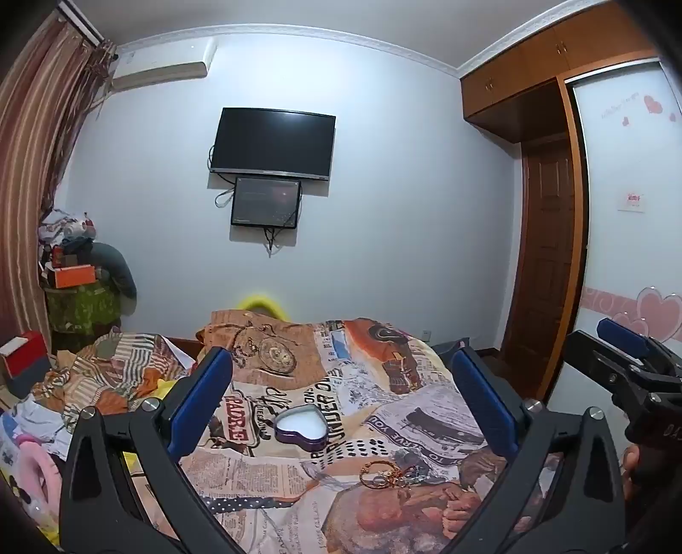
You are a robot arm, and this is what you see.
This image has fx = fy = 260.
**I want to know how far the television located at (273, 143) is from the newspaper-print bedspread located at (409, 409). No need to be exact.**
5 feet.

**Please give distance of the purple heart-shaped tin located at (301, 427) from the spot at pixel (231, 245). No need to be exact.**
4 feet.

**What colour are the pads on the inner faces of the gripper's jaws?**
Dark blue

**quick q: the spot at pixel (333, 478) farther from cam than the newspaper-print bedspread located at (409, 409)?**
Nope.

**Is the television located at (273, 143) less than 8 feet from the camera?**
Yep.

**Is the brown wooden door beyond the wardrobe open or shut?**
Shut

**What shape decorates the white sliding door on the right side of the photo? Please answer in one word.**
Hearts

